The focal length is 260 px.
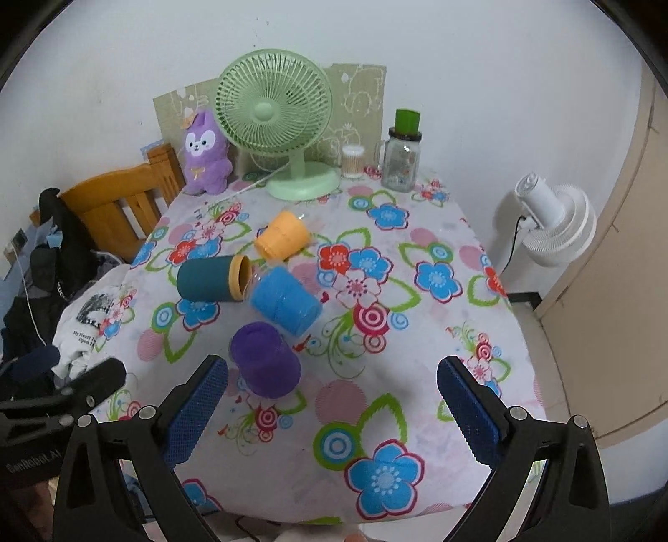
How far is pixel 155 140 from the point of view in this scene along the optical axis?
1.721ft

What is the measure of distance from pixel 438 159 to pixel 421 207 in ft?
0.795

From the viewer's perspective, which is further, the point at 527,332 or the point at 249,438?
the point at 527,332

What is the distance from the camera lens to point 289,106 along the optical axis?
342 millimetres

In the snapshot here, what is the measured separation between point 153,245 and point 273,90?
1.323 feet

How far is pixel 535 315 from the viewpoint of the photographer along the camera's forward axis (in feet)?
3.811

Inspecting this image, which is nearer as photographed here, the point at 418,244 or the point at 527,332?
the point at 418,244

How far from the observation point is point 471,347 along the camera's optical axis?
0.311m

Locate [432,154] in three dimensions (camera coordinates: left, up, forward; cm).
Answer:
(-28.3, 36.8, 61.9)

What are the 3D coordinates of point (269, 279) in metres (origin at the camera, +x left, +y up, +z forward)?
(0.076, 0.006, 0.305)

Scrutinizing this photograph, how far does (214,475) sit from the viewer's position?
0.695 feet

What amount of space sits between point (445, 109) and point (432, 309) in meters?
0.541

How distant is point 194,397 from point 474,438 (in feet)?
0.331

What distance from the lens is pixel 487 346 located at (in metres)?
0.310

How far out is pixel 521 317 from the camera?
3.809ft

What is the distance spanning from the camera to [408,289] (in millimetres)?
377

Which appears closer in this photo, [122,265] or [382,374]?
[382,374]

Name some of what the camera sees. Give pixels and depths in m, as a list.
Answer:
- blue cup [286, 301]: 0.300 m
- orange cup [283, 236]: 0.381 m
- purple cup [265, 360]: 0.228 m
